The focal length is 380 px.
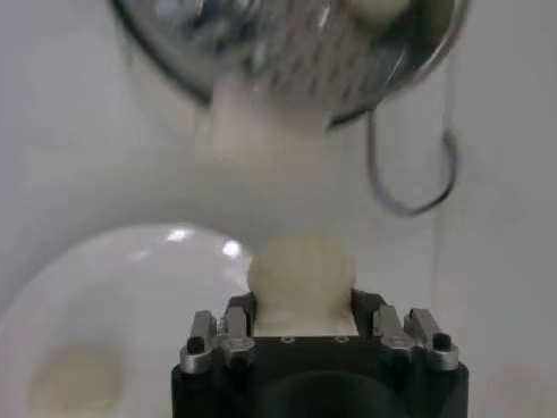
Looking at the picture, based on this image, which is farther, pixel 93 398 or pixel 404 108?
pixel 404 108

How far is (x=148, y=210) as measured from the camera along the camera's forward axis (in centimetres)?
43.1

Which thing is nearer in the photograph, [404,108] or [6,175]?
[6,175]

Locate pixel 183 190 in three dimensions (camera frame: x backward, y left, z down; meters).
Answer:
(-0.441, 0.111, -0.022)

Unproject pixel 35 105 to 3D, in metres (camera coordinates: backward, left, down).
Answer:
(-0.410, 0.260, -0.111)

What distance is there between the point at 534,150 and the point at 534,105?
5.6 cm

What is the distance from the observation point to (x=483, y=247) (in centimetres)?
48.2

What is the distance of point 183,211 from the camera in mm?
440

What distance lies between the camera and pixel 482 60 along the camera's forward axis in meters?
0.48

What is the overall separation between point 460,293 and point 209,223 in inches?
13.10

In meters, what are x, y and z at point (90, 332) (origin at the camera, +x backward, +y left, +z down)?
(-0.401, 0.199, 0.130)

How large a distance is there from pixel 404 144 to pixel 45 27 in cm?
44.8

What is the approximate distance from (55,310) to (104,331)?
53 millimetres

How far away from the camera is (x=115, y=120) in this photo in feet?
1.40

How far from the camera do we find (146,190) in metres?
0.43

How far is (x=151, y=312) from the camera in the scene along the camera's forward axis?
421 mm

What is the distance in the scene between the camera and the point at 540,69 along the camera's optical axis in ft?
1.49

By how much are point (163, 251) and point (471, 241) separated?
0.39 m

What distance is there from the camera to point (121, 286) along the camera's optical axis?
1.350 ft

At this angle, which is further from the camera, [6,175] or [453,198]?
[453,198]

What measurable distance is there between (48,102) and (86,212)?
126mm
